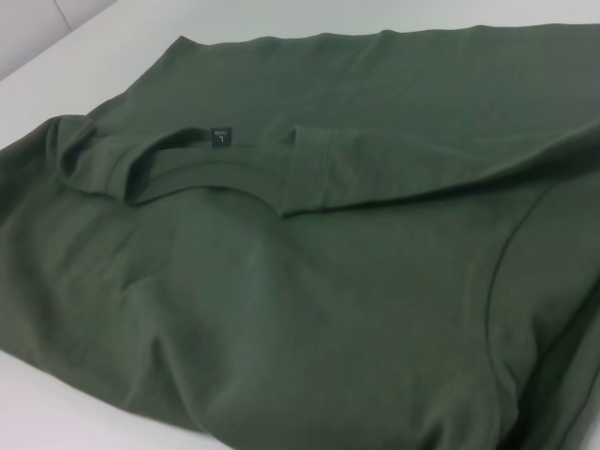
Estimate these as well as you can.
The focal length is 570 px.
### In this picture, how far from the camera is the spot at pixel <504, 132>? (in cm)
35.0 cm

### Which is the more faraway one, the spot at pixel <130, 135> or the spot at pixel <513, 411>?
the spot at pixel <130, 135>

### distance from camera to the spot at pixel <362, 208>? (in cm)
33.5 cm

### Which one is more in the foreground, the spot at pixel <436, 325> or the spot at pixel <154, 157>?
the spot at pixel <436, 325>

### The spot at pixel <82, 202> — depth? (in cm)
44.2 cm

